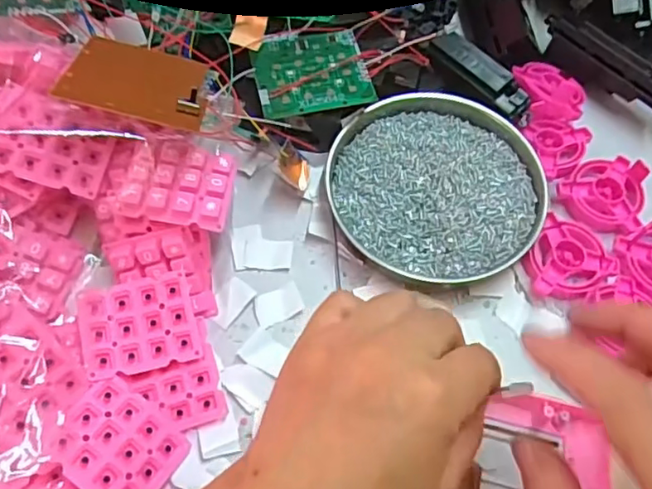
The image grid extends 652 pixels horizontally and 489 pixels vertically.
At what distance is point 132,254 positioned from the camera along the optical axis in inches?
12.99

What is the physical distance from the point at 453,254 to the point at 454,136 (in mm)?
90

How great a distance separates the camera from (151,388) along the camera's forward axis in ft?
1.048

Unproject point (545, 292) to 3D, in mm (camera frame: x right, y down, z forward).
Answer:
(132, 29, 352)

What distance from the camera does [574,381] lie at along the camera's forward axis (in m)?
0.196

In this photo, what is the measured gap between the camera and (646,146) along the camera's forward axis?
41.9 centimetres

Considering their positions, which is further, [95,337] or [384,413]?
[95,337]

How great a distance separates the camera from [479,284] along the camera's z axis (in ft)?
1.190

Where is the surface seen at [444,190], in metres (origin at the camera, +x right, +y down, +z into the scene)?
(0.077, -0.035, 0.380)

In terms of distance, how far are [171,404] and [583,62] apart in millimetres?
365

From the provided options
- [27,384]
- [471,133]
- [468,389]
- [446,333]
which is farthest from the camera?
[471,133]

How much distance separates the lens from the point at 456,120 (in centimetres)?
40.9

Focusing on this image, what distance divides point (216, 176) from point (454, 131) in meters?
0.171

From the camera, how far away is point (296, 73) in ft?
1.264

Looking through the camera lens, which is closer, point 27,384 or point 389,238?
point 27,384

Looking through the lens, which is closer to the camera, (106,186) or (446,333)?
(446,333)

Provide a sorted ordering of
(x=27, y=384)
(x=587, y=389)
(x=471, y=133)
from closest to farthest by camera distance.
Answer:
(x=587, y=389), (x=27, y=384), (x=471, y=133)

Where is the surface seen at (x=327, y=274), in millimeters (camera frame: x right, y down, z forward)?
(1, 19, 365)

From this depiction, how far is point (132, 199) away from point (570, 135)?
28.8cm

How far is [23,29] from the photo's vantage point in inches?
14.38

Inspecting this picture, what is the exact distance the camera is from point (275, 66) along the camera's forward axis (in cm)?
38.8

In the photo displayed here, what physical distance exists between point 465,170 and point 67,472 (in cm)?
28.4

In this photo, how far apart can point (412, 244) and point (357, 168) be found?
61 millimetres
